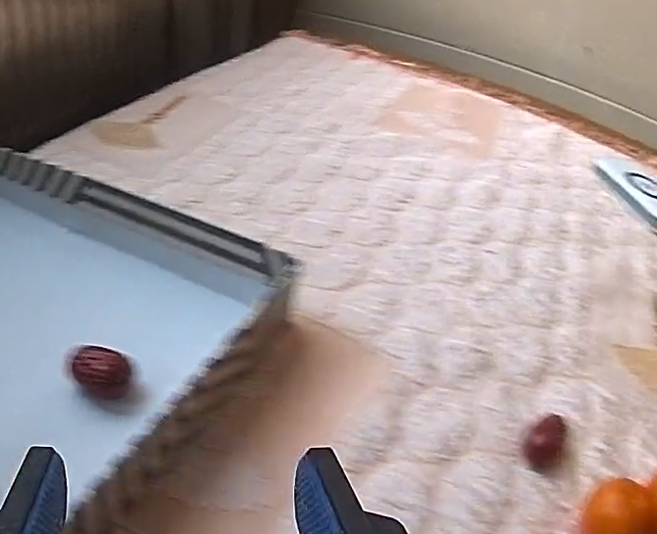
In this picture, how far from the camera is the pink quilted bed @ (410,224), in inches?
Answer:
about 14.7 in
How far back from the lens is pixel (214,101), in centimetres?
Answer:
about 48.6 cm
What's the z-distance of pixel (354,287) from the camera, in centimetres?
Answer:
about 31.5 cm
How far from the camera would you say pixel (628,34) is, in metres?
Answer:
about 0.680 m
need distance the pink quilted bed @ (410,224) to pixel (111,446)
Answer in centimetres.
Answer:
about 23.0 cm
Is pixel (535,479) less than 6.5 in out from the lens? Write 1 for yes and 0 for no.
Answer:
0
